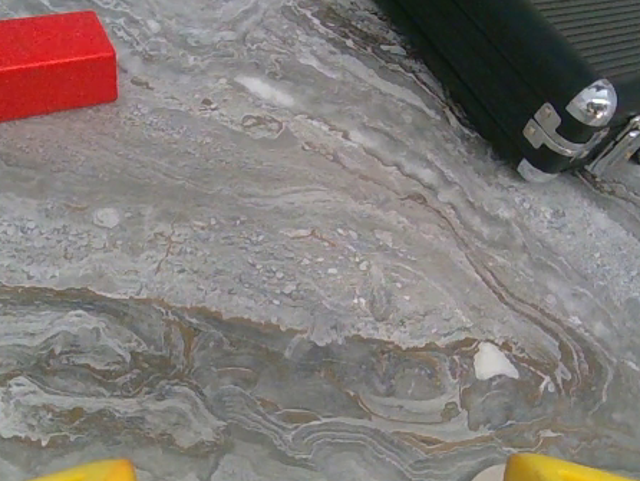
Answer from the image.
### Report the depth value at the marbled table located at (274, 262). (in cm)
24.8 centimeters, roughly.

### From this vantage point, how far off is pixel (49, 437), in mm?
Looks like 185 millimeters.

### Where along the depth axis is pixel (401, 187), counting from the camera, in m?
0.293 meters or so.

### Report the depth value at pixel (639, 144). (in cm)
Maybe 30.4 centimeters.

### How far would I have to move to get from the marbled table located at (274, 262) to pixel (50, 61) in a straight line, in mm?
Around 126 millimeters, point to point.

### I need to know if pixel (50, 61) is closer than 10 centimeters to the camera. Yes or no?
No

